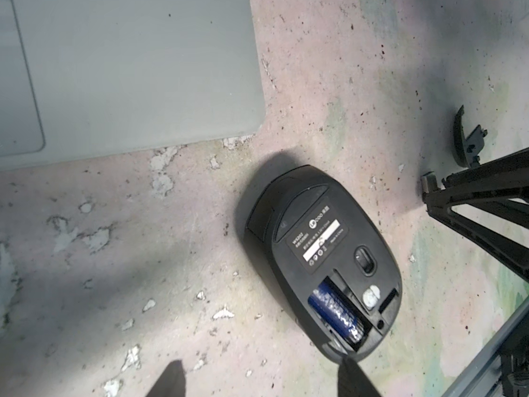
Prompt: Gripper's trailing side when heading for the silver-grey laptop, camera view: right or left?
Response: right

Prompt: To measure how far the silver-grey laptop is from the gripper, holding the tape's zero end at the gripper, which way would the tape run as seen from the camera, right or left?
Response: left

